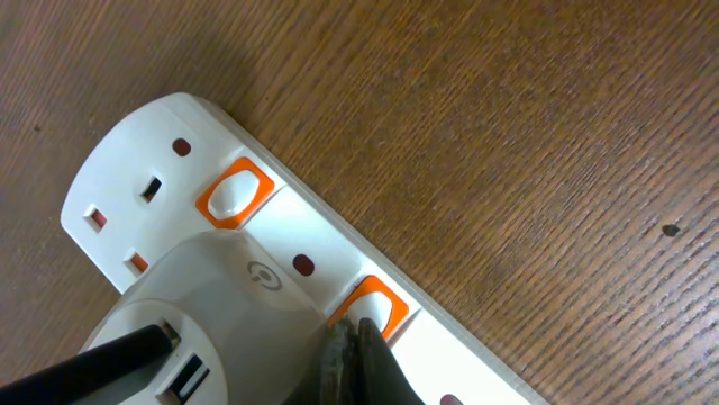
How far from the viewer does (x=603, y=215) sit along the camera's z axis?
108mm

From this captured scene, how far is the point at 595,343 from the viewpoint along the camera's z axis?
10.9 centimetres

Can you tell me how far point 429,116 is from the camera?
121 millimetres

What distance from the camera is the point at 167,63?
148mm

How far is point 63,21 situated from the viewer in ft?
0.53

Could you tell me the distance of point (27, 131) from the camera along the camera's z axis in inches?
6.60

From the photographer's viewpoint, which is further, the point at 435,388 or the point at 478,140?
the point at 478,140

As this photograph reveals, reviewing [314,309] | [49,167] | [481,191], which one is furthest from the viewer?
[49,167]

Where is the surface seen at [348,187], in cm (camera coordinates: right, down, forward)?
(-0.3, -0.5, 12.8)

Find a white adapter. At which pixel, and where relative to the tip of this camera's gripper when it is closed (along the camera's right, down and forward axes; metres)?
[225, 321], offset (-0.027, -0.010, -0.018)

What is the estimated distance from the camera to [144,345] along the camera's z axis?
70 millimetres

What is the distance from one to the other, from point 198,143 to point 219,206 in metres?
0.02

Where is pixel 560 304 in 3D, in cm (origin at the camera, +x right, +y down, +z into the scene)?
(6.2, 3.2, 11.1)

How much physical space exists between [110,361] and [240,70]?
0.11 metres

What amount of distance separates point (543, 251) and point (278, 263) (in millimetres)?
81

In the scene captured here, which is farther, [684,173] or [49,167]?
[49,167]

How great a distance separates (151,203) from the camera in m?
0.12

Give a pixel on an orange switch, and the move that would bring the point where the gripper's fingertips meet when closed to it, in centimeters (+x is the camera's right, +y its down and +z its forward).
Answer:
(380, 304), offset (0.7, -0.6, 0.7)

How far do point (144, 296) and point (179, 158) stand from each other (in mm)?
53
